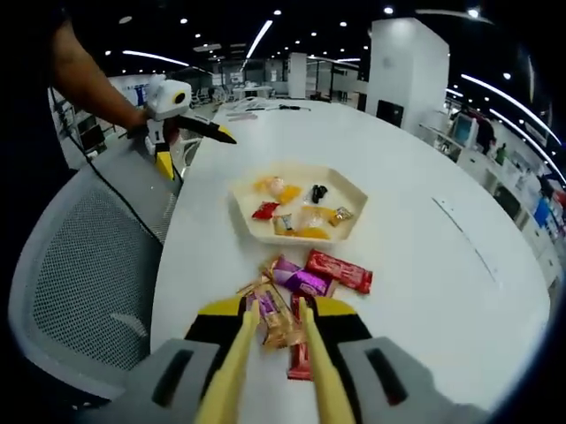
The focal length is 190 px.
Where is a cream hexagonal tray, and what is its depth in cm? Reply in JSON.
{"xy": [342, 193], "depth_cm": 32.3}
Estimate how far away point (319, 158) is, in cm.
46.5
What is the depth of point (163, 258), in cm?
22.5
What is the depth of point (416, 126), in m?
2.01
